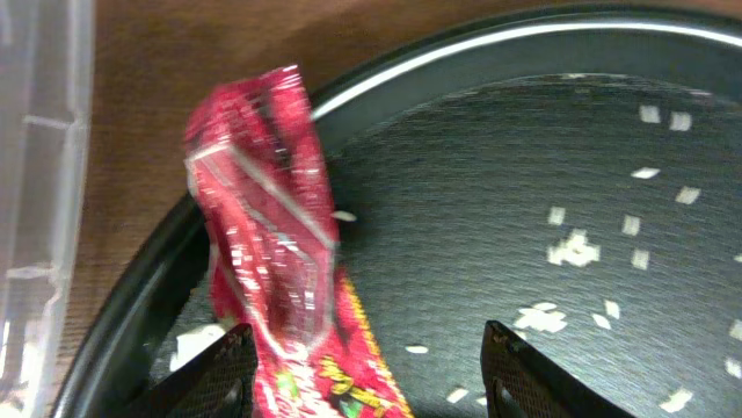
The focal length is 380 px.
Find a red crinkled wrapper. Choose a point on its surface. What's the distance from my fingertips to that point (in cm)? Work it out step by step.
Where the fingertips would meet: at (368, 343), depth ≈ 9.5 cm
Red crinkled wrapper: at (266, 232), depth ≈ 10.0 cm
Forward = object depth - fingertip depth = 10.0 - 9.5 = 0.5 cm
Right of the fingertips ≈ -2.7 cm
Down from the fingertips ≈ -2.8 cm
Straight-line distance = sqrt(forward^2 + right^2 + down^2) = sqrt(0.5^2 + (-2.7)^2 + (-2.8)^2) = 3.9 cm
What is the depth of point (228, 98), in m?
0.09
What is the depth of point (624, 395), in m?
0.14
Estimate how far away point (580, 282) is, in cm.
14.0
